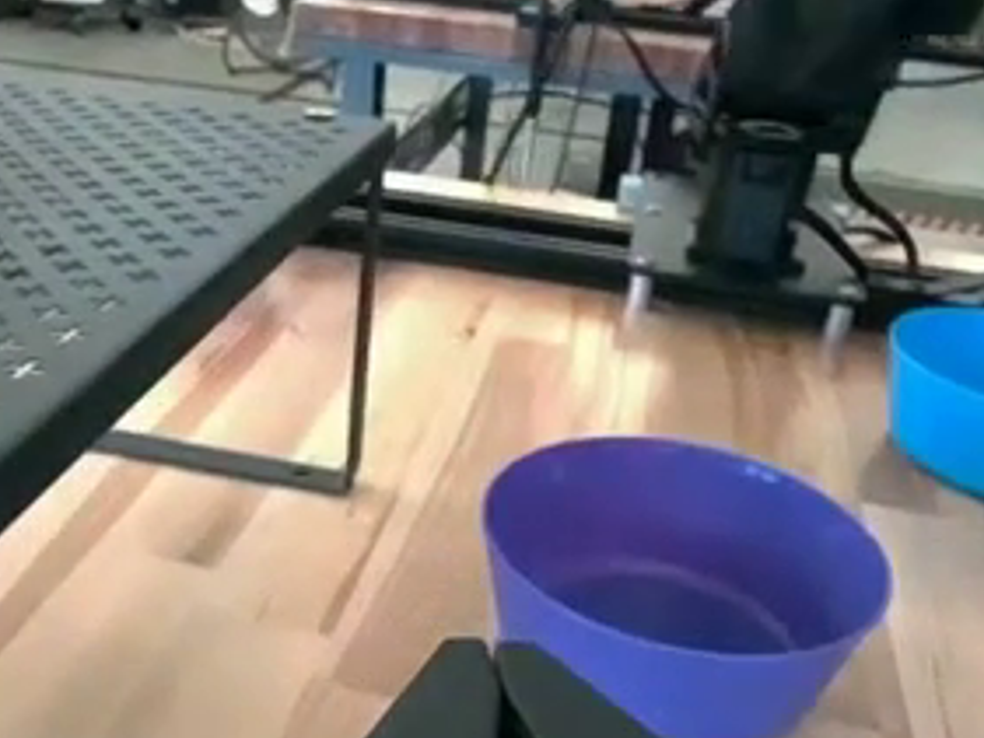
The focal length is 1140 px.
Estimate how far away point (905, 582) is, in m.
0.413
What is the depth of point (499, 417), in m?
0.506
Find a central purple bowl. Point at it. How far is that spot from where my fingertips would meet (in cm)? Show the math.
Where the fingertips would meet: pixel (508, 706), depth ≈ 11.0 cm
Central purple bowl: pixel (684, 582), depth ≈ 39.5 cm
Ahead = object depth - fingertip depth = 39.5 - 11.0 = 28.5 cm
Right of the fingertips ≈ 8.8 cm
Down from the fingertips ≈ 0.7 cm
Straight-line distance = √(ahead² + right² + down²) = √(28.5² + 8.8² + 0.7²) = 29.8 cm
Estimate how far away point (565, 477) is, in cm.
38.3
